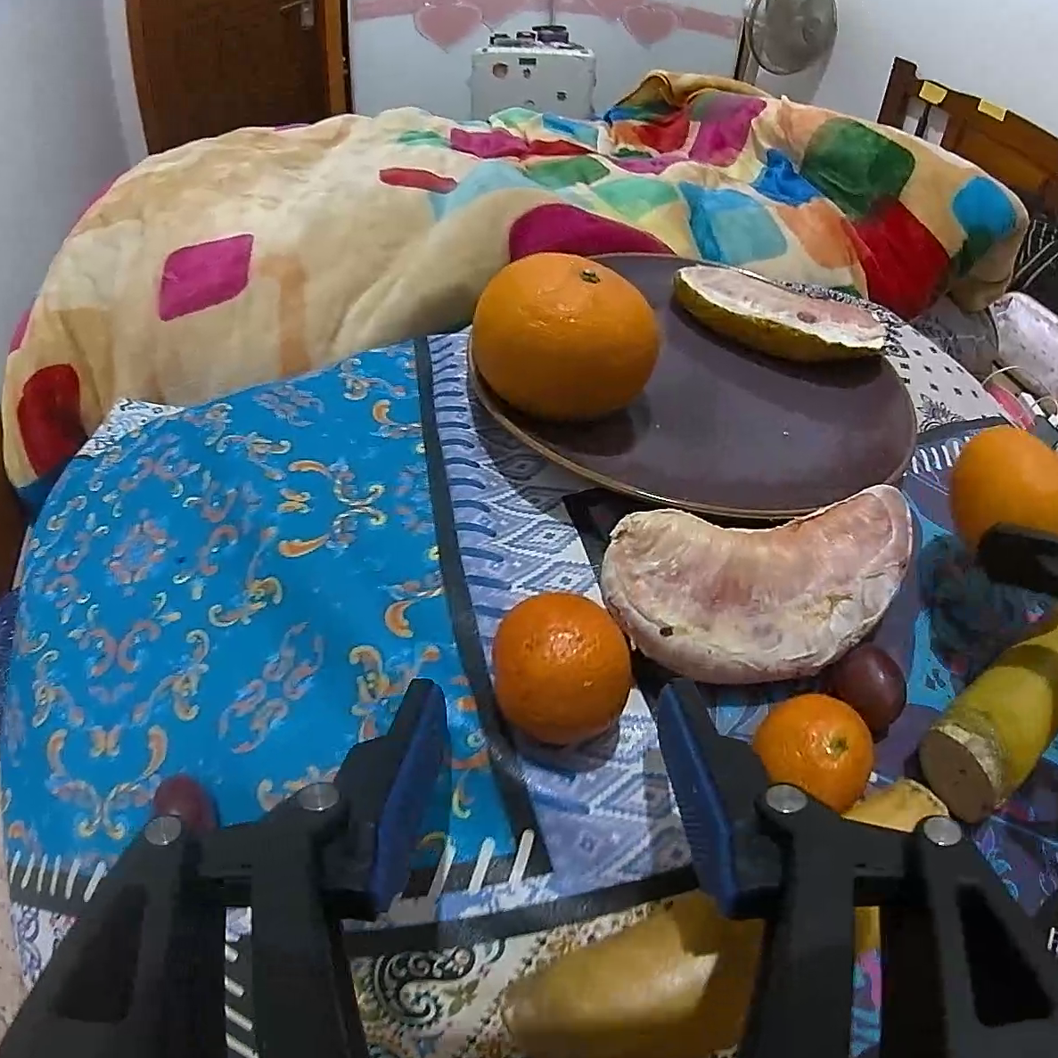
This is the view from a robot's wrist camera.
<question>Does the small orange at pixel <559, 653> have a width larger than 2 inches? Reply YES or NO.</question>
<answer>NO</answer>
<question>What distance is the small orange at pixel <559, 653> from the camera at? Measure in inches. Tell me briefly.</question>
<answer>4.7 inches from the camera.</answer>
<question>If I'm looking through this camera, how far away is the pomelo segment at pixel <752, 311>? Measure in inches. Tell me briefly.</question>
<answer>About 8.9 inches from the camera.</answer>
